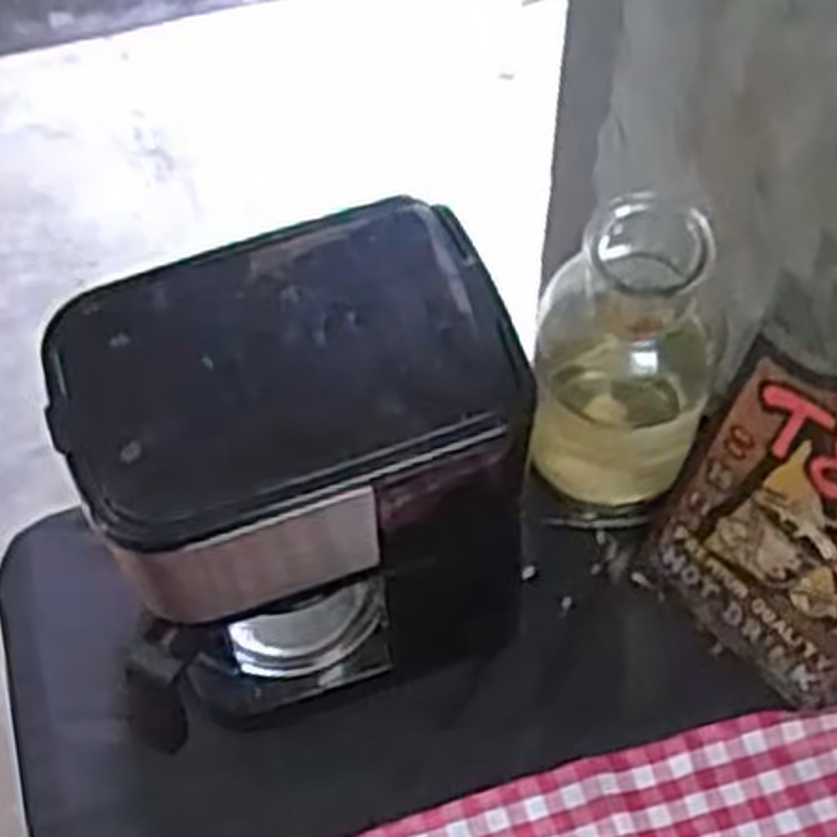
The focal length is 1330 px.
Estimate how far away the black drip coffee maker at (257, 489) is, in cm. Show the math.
Opposite edges: (80, 503), (531, 367)
Real span ~ 24.0 cm
Span in the image = sqrt((531 - 80)**2 + (503 - 367)**2) = 471 px
Depth = focal length * real span / span in the image = 1330 * 24.0 / 471 = 67.8 cm
